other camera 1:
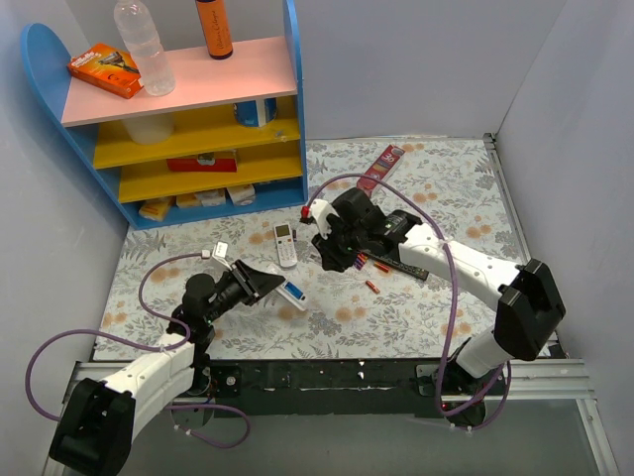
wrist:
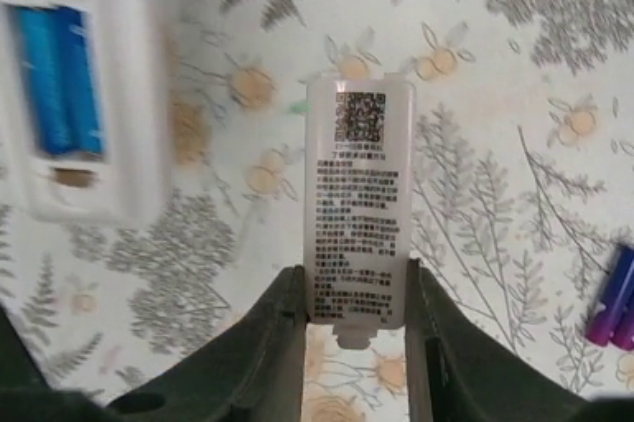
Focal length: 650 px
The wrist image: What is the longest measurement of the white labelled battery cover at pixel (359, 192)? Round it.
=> It measures roughly 6 cm.
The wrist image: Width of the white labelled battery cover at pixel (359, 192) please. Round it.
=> Around 2 cm, I'd say.
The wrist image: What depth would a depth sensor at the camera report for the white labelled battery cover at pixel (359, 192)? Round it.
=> Estimated at 14 cm.
